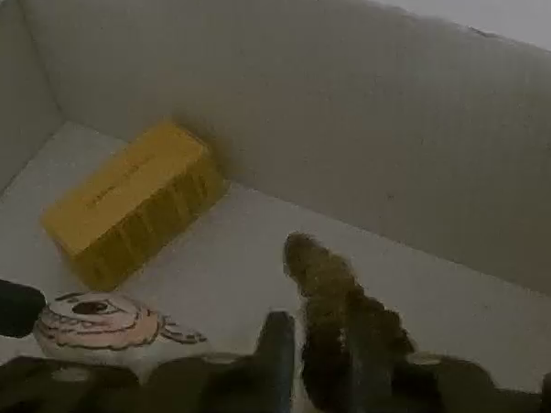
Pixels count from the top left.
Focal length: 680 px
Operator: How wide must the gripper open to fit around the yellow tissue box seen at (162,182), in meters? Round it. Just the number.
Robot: 0.04
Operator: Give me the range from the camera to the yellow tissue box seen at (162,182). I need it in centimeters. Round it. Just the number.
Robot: 26
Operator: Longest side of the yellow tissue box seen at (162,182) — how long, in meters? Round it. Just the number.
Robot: 0.07
